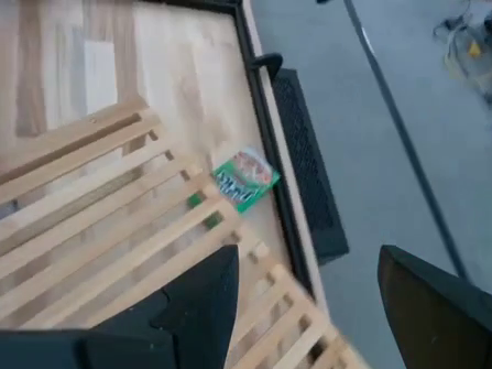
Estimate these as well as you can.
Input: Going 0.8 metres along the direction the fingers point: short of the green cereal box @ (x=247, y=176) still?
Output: no
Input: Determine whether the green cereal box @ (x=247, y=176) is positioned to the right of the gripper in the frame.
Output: no
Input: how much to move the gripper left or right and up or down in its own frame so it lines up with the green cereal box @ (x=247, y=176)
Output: 0.053 metres to the left, 0.100 metres down
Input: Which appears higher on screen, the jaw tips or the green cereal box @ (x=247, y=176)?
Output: the green cereal box @ (x=247, y=176)
